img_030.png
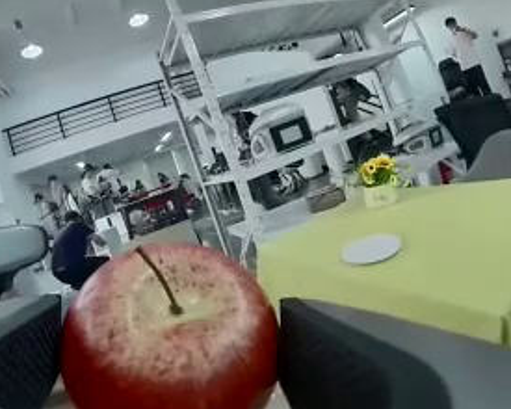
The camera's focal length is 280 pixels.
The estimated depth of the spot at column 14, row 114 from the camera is 5.00 m.
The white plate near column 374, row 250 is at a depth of 0.74 m.
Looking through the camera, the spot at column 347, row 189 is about 1.60 m away.
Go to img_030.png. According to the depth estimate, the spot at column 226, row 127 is 1.28 m from the camera.
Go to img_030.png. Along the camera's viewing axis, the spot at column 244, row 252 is 1.59 m out.
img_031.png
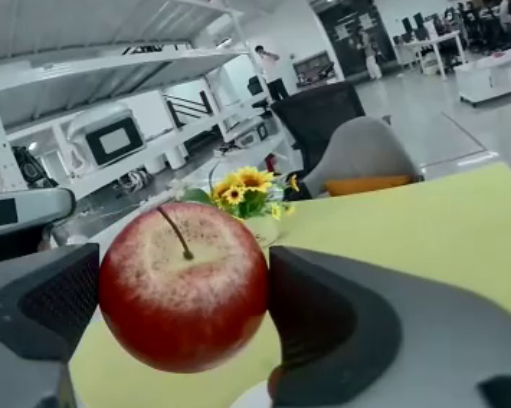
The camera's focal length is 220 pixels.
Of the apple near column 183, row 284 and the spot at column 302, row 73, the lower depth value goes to the apple near column 183, row 284.
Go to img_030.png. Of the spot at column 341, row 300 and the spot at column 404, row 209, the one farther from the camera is the spot at column 404, row 209.
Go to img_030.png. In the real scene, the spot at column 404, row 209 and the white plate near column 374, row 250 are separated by 0.30 m, point to point.
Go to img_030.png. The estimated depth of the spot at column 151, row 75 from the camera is 6.52 m.
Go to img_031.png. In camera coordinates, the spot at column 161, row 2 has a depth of 0.85 m.
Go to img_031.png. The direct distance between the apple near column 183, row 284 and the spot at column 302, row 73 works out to 5.35 m.
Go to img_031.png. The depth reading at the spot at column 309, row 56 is 4.21 m.
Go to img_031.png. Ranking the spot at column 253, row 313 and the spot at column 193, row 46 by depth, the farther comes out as the spot at column 193, row 46.
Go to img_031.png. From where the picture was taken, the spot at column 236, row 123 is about 1.89 m away.
